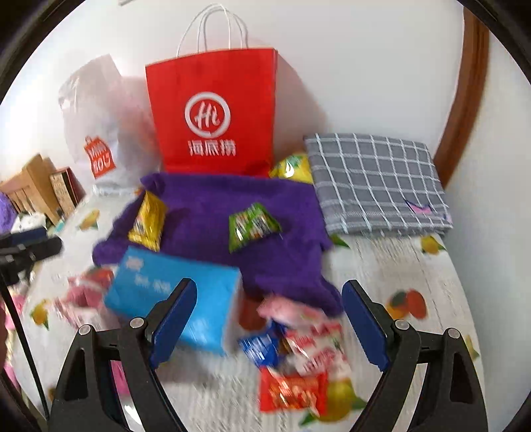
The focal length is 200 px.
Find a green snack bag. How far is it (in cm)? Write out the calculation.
Position in the image: (251, 224)
Endpoints: (243, 211), (255, 239)
Size in the image = √((255 - 243)² + (239 - 211)²) = 30 px
True size ≈ 4.5 cm
Distance from the camera = focal length × true size / size in the image = 200 × 4.5 / 30 = 30.0 cm
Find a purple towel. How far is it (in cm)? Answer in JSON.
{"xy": [282, 264], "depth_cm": 27.8}
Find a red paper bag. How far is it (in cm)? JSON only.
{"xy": [212, 101], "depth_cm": 28.5}
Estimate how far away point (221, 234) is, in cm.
31.8
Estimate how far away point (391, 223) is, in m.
0.310
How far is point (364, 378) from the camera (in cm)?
17.3
